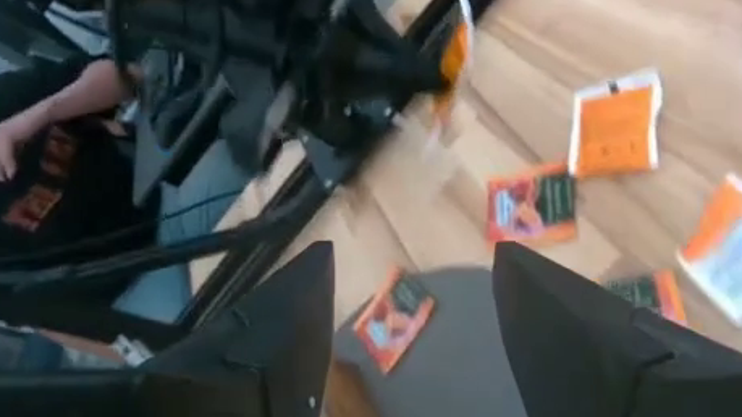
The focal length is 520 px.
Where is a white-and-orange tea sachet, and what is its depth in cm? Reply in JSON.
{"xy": [619, 104], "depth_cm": 39.7}
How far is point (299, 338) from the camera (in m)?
0.07
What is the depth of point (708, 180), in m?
0.33
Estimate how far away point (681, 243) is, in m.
0.33
